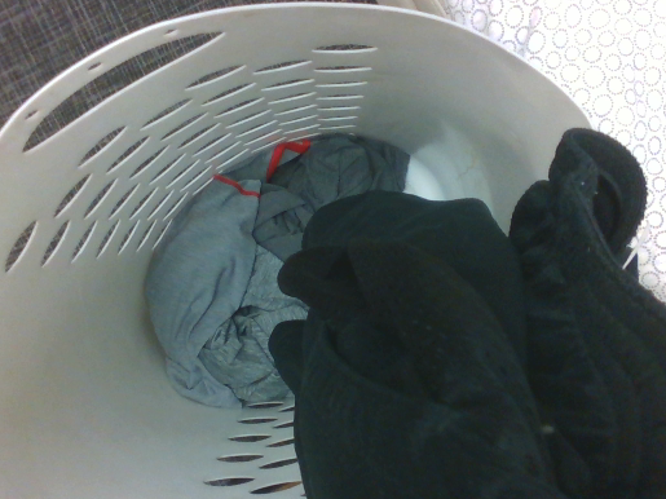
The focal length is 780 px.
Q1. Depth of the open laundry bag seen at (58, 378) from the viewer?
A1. About 0.713 m.

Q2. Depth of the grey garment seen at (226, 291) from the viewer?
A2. About 0.936 m.

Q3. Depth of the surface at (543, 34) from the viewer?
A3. About 0.645 m.

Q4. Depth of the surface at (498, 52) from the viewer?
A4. About 0.512 m.

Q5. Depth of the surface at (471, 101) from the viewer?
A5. About 0.647 m.

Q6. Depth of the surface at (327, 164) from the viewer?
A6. About 0.988 m.

